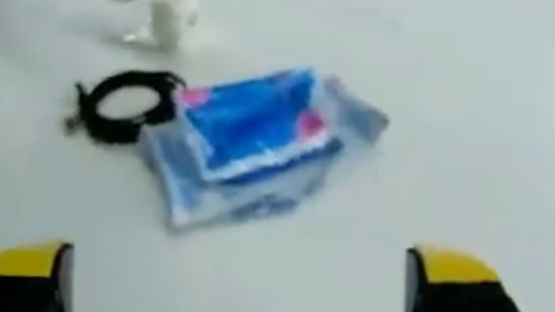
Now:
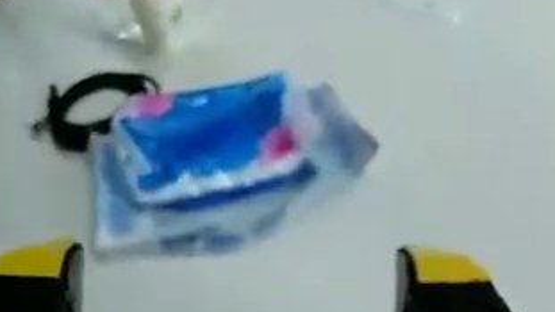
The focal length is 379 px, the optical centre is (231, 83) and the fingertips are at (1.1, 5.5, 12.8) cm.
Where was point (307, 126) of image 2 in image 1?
[329, 109]
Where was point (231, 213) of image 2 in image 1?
[280, 183]
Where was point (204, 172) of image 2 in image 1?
[255, 150]
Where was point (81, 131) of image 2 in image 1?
[122, 124]
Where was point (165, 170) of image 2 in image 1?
[219, 152]
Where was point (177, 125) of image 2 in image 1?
[229, 113]
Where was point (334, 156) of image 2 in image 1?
[352, 131]
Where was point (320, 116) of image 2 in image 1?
[335, 101]
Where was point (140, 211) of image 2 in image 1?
[204, 188]
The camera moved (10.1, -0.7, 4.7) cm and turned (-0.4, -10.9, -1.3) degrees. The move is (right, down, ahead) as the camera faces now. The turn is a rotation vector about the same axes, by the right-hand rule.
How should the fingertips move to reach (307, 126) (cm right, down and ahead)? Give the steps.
Match in image 1: (329, 109)
Lens distortion: small
Corrected for the turn = (329, 109) rotated by (0.4, 10.9, 1.3) degrees = (410, 111)
Disparity in x = 410 - 307 = 103 px
Pixels from centre = 410 - 231 = 179 px
Depth = (focal length × move right - pixels from centre × move ahead) / disparity = (379 × 10.1 - 179 × 4.7) / 103 = (3827.9 - 841.3) / 103 = 2986.6 / 103 = 29.0 cm
Right of the camera = (x - centre x) × depth / focal length = (307 - 231) × 29.0 / 379 = 5.8 cm
Down from the camera = (y - centre y) × depth / focal length = (126 - 83) × 29.0 / 379 = 3.3 cm
Offset = (right, down, depth) - fingertips = (5.8, 3.3, 29.0) - (1.1, 5.5, 12.8) = (4.7, -2.2, 16.2) cm
Between the fingers? no
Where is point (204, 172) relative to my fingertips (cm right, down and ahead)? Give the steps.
Match in image 1: (255, 150)
Lens distortion: small
Corrected for the turn = (255, 150) rotated by (0.4, 10.9, 1.3) degrees = (328, 151)
Disparity in x = 328 - 204 = 124 px
Pixels from centre = 328 - 231 = 97 px
Depth = (focal length × move right - pixels from centre × move ahead) / disparity = (379 × 10.1 - 97 × 4.7) / 124 = (3827.9 - 455.9) / 124 = 3372 / 124 = 27.2 cm
Right of the camera = (x - centre x) × depth / focal length = (204 - 231) × 27.2 / 379 = -1.9 cm
Down from the camera = (y - centre y) × depth / focal length = (172 - 83) × 27.2 / 379 = 6.4 cm
Offset = (right, down, depth) - fingertips = (-1.9, 6.4, 27.2) - (1.1, 5.5, 12.8) = (-3.0, 0.9, 14.4) cm
Between the fingers? no
